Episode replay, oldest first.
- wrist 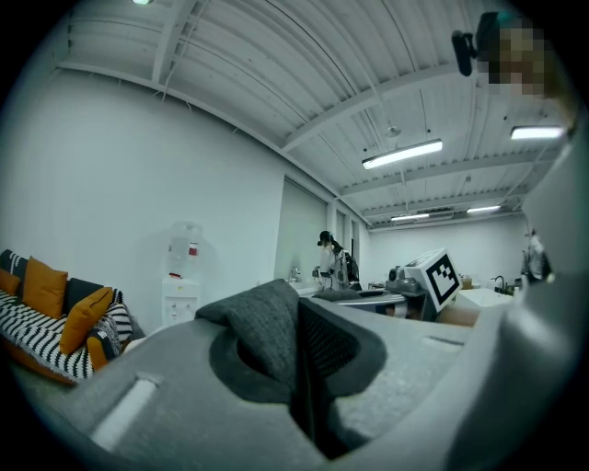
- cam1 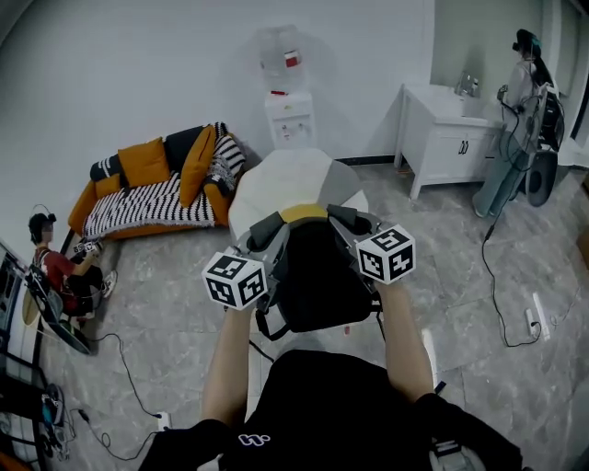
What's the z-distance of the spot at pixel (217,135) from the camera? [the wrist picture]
1.42m

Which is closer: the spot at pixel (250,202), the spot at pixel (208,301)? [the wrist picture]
the spot at pixel (208,301)

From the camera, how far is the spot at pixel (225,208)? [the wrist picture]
1.48m

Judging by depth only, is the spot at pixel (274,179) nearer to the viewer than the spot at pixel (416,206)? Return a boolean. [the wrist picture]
true

